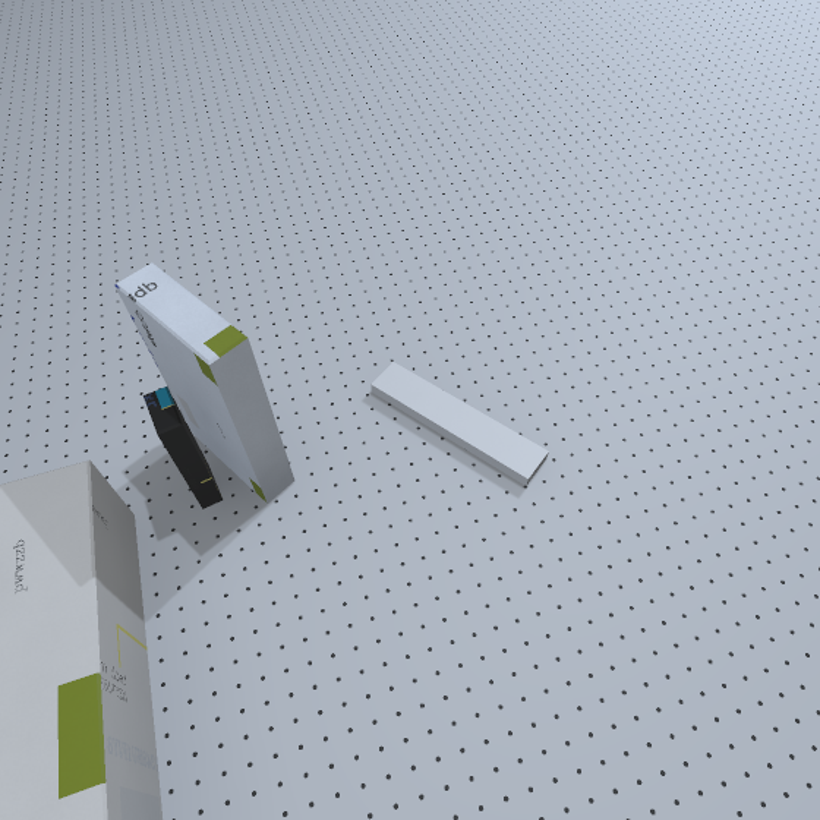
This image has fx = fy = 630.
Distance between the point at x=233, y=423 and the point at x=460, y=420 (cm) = 10.3 cm
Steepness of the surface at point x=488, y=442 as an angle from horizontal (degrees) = 1 deg
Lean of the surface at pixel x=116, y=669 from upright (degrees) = 0 deg
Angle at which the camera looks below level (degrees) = 54 deg
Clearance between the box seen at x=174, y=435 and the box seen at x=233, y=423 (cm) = 0.5 cm
